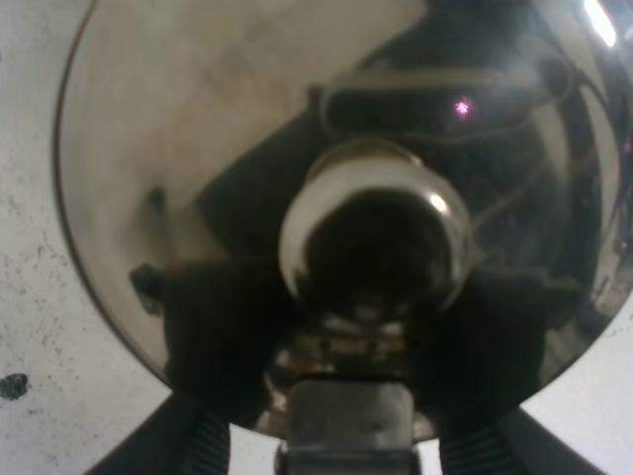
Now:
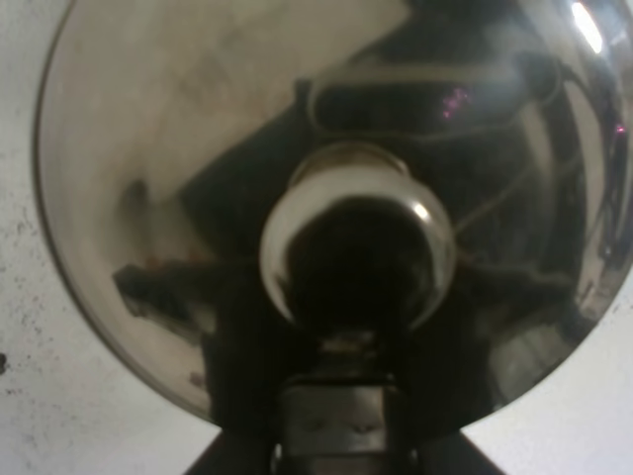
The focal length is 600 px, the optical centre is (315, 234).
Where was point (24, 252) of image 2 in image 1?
[44, 274]
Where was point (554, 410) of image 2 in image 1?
[571, 418]
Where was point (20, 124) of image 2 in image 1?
[38, 149]
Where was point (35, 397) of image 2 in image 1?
[56, 416]
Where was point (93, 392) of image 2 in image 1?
[113, 410]
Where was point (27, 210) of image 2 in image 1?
[46, 233]
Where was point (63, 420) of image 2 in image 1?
[85, 438]
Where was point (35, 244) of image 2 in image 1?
[54, 266]
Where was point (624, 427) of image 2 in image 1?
out of view
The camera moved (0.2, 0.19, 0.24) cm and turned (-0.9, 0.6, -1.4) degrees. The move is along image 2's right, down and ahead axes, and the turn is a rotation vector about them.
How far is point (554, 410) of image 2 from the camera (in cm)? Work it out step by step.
Same point in image 1: (571, 418)
Lens distortion: small
Corrected for the turn = (571, 418) rotated by (0.9, -0.6, 1.4) degrees = (558, 413)
Shift in x = 558 − 554 = 4 px, too small to triangulate
Estimated depth ≈ 18.6 cm
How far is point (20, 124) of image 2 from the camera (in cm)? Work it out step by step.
Same point in image 1: (38, 149)
Lens distortion: small
Corrected for the turn = (38, 149) rotated by (0.9, -0.6, 1.4) degrees = (32, 132)
Shift in x = 32 − 20 = 12 px
Pixels from centre = 32 − 315 = -283 px
Depth = (focal length × move right − pixels from centre × move ahead) / shift = (600 × 0.2 − (-283) × 0.24) / 12 = (120 − (-67.92)) / 12 = 187.92 / 12 = 15.7 cm
